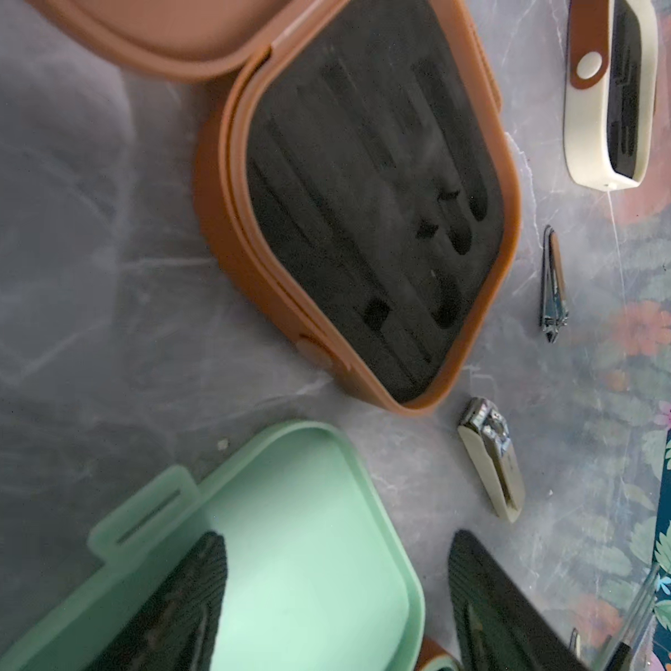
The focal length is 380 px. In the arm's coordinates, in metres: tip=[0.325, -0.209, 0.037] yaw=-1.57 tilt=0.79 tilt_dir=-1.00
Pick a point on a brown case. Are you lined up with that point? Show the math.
Brown case: at (188, 40)
Spot straight below the gripper: (290, 509)
Error right in the image: about -0.034 m
Error up in the image: about 0.104 m
Image right, in the arm's axes = (cos(yaw), sin(yaw)) = (cos(-1.57), sin(-1.57)) = (0.001, -1.000)
Image up, in the arm's axes = (-sin(yaw), cos(yaw)) = (1.000, 0.001)
Move = error right * image right + error up * image up = -0.034 * (0.001, -1.000) + 0.104 * (1.000, 0.001) = (0.104, 0.034) m
Goal = tip + move = (0.325, -0.209) + (0.104, 0.034) = (0.429, -0.175) m
Length of the move = sqrt(0.104^2 + 0.034^2) = 0.109 m
Lined up (within 0.02 m)? 0.109 >= 0.02, so no
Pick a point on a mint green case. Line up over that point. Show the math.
Mint green case: at (322, 597)
Spot straight below the gripper: (290, 509)
Error right in the image: about 0.013 m
Error up in the image: about -0.034 m
Image right, in the arm's axes = (cos(yaw), sin(yaw)) = (cos(-1.57), sin(-1.57)) = (0.001, -1.000)
Image up, in the arm's axes = (-sin(yaw), cos(yaw)) = (1.000, 0.001)
Move = error right * image right + error up * image up = 0.013 * (0.001, -1.000) + (-0.034) * (1.000, 0.001) = (-0.034, -0.013) m
Goal = tip + move = (0.325, -0.209) + (-0.034, -0.013) = (0.291, -0.222) m
Length of the move = sqrt((-0.034)^2 + (-0.013)^2) = 0.036 m
Lined up before moving (within 0.02 m)? 0.036 >= 0.02, so no
